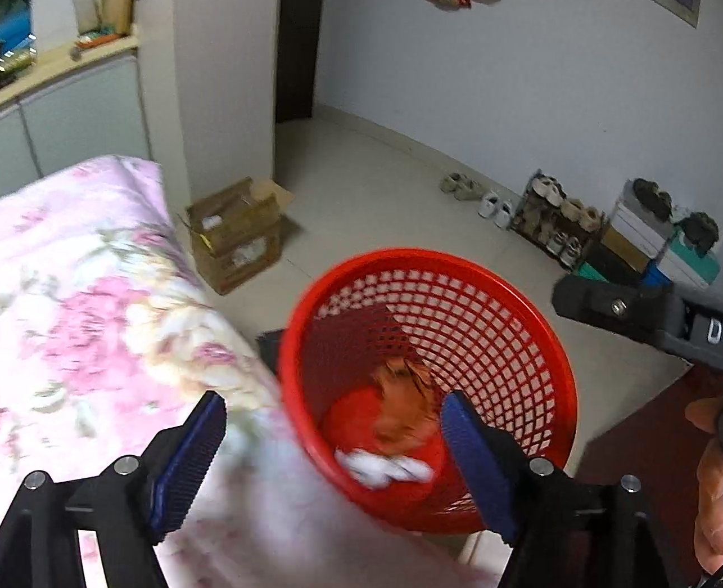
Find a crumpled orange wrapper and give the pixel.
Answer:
[401,402]

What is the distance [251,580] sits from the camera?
0.316ft

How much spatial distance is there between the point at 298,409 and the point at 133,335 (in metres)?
0.10

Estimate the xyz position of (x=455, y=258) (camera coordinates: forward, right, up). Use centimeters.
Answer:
(27.4, 7.6, 2.9)

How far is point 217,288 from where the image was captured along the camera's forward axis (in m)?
1.02

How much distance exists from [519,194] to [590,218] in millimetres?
481

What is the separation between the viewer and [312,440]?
0.509 feet

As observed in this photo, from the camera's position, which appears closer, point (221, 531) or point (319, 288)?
point (221, 531)

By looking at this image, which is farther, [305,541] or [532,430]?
[532,430]

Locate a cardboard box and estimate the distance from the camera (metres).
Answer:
(235, 232), 0.938 metres

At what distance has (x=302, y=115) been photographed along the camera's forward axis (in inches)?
84.24

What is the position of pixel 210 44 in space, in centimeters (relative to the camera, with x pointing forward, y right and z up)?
(64.1, -35.8, 63.5)

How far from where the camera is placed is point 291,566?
10.3cm

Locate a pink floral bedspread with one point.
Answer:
(22,328)

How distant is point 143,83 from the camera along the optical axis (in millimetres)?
737

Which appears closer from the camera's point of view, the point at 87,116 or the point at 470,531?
the point at 470,531

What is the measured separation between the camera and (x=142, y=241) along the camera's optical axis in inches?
8.34

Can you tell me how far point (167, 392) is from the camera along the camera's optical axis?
0.14 m

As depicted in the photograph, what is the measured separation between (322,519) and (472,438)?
74mm

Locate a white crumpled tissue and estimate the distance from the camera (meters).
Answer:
(382, 467), 0.253 meters

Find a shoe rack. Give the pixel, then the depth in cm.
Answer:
(556, 221), 140.8 cm

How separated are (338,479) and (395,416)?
18.4 centimetres

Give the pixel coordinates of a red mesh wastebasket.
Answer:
[489,322]
